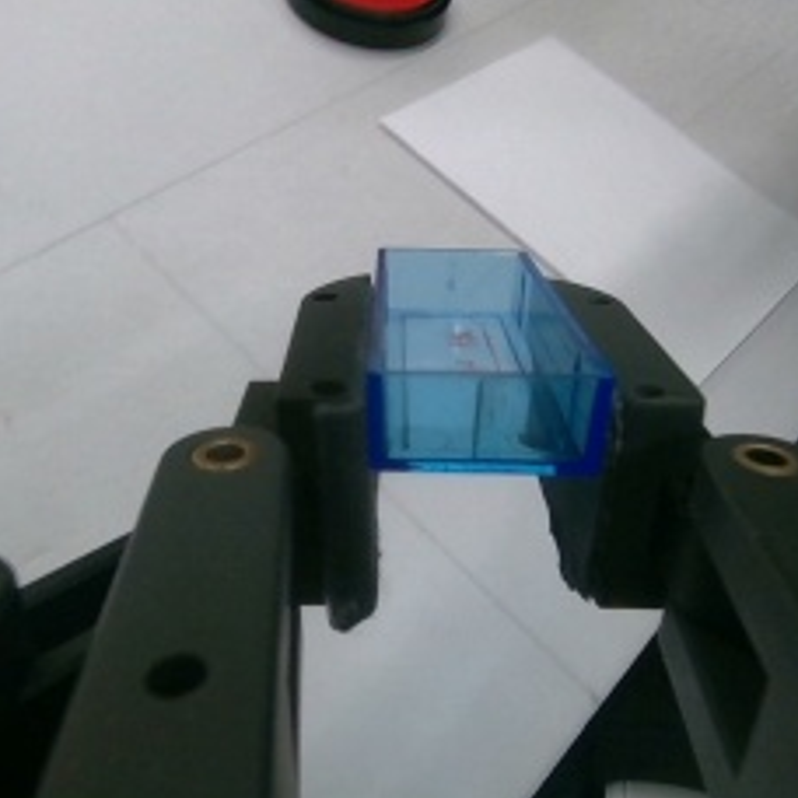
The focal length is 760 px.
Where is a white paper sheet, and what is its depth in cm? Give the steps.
Pixel: (645, 225)
Edge pixels: (467, 82), (765, 314)
Span in pixels = √((765 - 467)² + (314 - 82)²) = 378 px
True span ≈ 14.5 cm
Depth = focal length × true span / span in pixels = 760 × 14.5 / 378 = 29.2 cm
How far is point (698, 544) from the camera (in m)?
0.08
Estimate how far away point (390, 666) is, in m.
0.18
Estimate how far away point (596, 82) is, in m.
0.32
